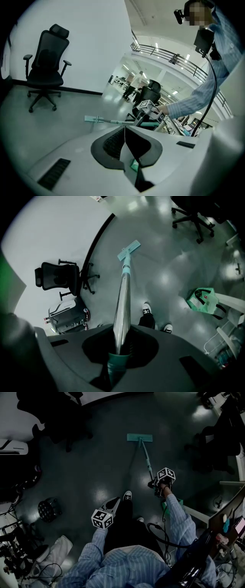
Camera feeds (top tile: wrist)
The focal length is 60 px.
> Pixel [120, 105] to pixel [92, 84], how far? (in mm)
~1270 millimeters
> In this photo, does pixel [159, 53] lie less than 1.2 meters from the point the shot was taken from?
no
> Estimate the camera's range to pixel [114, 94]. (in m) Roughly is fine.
~2.98 meters
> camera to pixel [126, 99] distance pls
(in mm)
~3235 millimeters
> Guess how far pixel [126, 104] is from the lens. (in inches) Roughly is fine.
~102 inches
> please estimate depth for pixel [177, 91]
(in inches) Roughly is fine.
~131 inches
